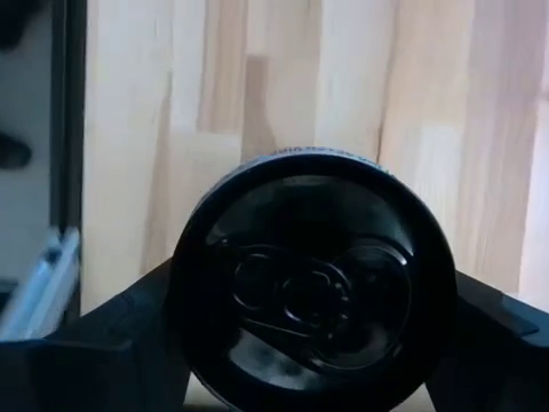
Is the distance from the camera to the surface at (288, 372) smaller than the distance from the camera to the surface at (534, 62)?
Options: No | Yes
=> Yes
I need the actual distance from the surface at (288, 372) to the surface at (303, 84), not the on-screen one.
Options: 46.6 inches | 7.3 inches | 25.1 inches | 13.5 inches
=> 7.3 inches
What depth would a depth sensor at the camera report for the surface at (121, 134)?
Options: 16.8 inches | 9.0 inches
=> 9.0 inches
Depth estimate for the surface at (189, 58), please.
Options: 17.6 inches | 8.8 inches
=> 8.8 inches
